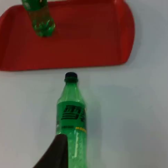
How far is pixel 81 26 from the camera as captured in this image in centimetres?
61.3

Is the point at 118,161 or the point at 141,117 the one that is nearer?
the point at 118,161

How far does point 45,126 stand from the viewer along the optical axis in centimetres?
45.8

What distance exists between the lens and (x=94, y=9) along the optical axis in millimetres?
648

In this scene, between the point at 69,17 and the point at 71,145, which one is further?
the point at 69,17

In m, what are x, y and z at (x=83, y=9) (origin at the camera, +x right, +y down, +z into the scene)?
(-0.003, -0.224, 0.654)

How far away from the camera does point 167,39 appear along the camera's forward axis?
1.813 ft

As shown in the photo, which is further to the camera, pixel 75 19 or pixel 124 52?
pixel 75 19

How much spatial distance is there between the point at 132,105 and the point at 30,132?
8.98 inches

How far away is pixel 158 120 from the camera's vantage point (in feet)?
1.434

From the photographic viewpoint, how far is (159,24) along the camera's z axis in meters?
0.585

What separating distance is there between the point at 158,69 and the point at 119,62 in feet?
0.294

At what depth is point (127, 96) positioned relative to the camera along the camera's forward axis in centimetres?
47.4

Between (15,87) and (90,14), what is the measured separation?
0.308m

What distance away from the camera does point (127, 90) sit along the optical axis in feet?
1.586

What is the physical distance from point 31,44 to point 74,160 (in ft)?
1.168

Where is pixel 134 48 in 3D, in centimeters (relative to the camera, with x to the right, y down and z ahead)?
(12.7, -9.0, 54.9)

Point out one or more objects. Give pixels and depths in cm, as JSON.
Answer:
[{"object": "bottle", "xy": [71, 115], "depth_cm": 40.1}]
